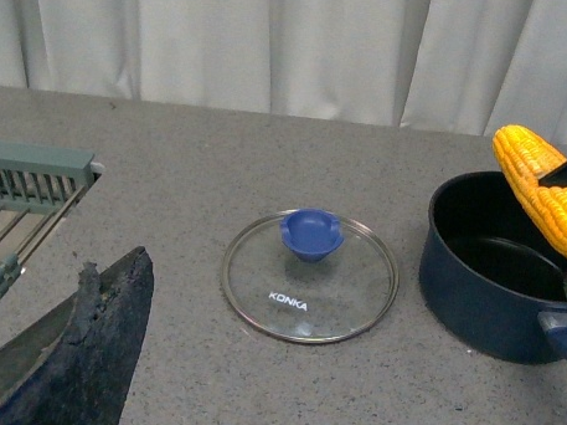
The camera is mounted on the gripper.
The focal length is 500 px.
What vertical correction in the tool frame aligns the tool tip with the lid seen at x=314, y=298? down by 25.7 cm
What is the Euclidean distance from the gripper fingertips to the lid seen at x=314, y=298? 36.4 cm
